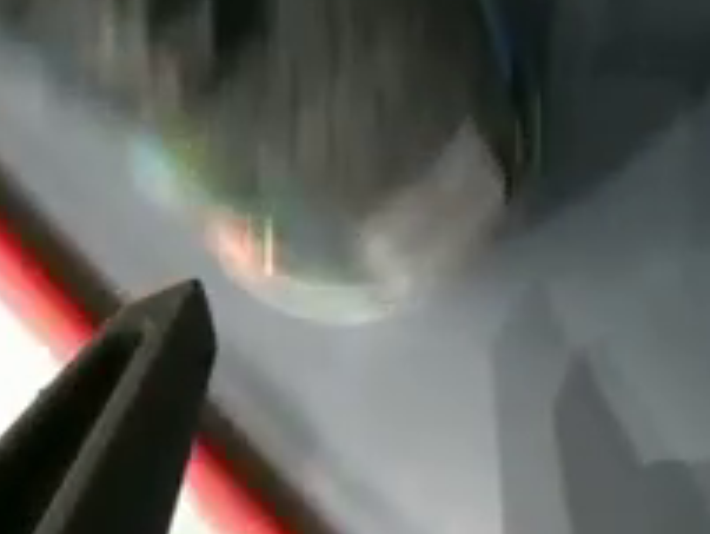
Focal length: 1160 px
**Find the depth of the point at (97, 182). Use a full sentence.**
The point at (97, 182) appears at a camera distance of 0.259m.

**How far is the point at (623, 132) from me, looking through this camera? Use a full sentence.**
The picture puts the point at (623, 132) at a depth of 0.228m.

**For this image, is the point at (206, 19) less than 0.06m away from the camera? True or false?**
False

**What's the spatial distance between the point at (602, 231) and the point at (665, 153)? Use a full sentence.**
The distance from the point at (602, 231) to the point at (665, 153) is 0.020m.

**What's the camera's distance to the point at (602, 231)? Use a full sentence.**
Looking through the camera, the point at (602, 231) is about 0.224m away.

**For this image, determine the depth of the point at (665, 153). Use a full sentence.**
Looking through the camera, the point at (665, 153) is about 0.224m away.

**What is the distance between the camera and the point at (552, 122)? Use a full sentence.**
The distance between the lens and the point at (552, 122) is 0.233m.

